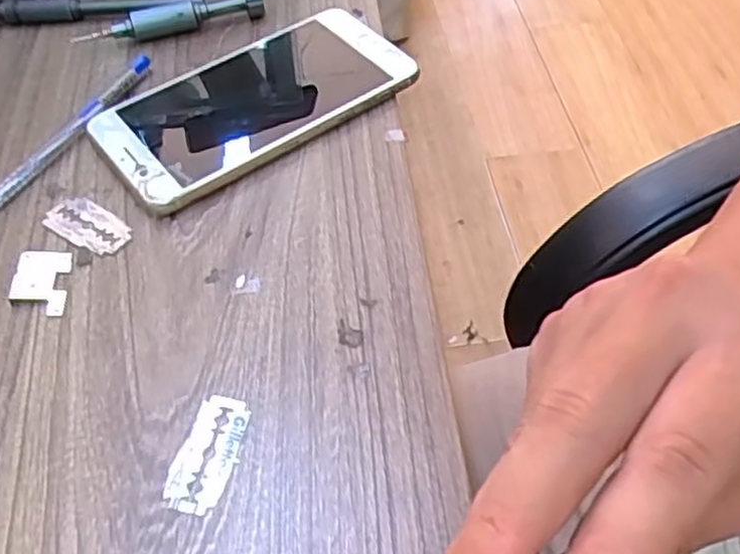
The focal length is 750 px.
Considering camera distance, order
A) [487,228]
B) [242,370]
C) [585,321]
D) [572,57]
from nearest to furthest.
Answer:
[585,321], [242,370], [487,228], [572,57]

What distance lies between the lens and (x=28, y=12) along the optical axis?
0.426 m

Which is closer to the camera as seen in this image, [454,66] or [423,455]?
[423,455]

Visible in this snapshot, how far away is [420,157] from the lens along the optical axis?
4.656 ft

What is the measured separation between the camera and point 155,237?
32.4 cm

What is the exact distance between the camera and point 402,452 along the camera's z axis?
260 millimetres

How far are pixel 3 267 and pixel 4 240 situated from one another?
0.017 metres

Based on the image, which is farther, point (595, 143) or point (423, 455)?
point (595, 143)

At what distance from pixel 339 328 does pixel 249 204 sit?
0.262ft

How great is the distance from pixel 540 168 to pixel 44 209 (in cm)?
115.8

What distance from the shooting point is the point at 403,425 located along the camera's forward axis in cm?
26.6

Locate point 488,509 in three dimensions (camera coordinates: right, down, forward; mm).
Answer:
(28, 54, 176)

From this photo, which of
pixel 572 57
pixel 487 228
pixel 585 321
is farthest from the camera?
pixel 572 57

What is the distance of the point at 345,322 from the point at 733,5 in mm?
1668

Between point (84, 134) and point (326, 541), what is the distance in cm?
23.3

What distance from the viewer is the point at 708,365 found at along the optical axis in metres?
0.189

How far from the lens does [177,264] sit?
1.033 feet

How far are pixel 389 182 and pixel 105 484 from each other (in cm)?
17.3

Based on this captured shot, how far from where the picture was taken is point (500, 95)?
150.3 cm

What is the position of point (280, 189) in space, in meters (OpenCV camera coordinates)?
(-0.041, -0.040, 0.340)

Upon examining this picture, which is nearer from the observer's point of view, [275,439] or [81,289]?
[275,439]

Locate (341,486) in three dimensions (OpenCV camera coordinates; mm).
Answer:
(-10, 70, 253)

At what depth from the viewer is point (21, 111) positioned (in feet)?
1.251
